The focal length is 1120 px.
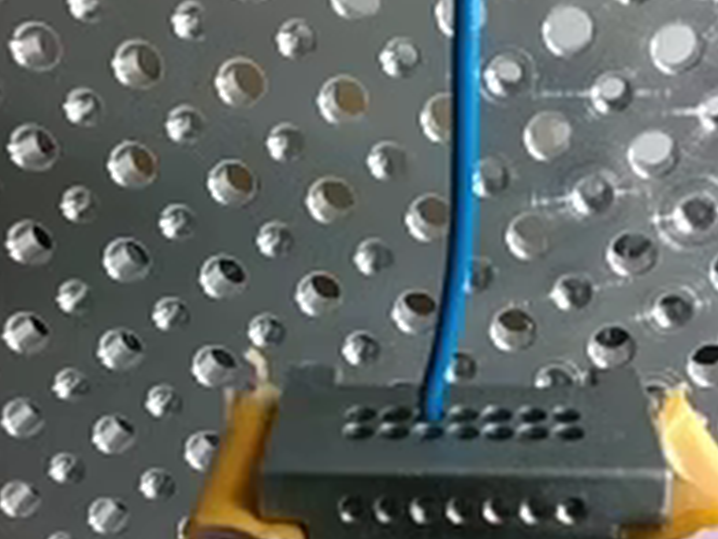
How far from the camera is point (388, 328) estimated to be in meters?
0.228

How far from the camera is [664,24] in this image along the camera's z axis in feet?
0.660

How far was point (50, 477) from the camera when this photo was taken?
9.94 inches

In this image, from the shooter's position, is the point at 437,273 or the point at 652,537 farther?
the point at 437,273

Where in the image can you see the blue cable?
(459,91)

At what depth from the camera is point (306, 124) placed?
0.716 ft

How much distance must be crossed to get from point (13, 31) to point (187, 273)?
57 mm

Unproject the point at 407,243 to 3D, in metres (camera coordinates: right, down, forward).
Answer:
(0.010, -0.005, 0.222)

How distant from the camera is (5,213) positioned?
0.769 ft

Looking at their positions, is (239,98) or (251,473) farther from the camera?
(239,98)

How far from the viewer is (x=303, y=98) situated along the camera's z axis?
0.217 meters

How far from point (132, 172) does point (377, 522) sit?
0.133 metres

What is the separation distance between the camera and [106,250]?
233mm

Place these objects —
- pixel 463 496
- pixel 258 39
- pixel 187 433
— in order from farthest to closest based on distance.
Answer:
pixel 187 433
pixel 258 39
pixel 463 496

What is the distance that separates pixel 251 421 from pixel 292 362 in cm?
10.5

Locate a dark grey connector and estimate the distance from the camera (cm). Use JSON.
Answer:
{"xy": [463, 444], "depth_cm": 11.6}

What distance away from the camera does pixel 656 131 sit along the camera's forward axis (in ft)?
0.679

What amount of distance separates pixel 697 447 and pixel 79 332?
15.3 centimetres

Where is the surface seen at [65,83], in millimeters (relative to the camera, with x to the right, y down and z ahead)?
(-57, -36, 224)
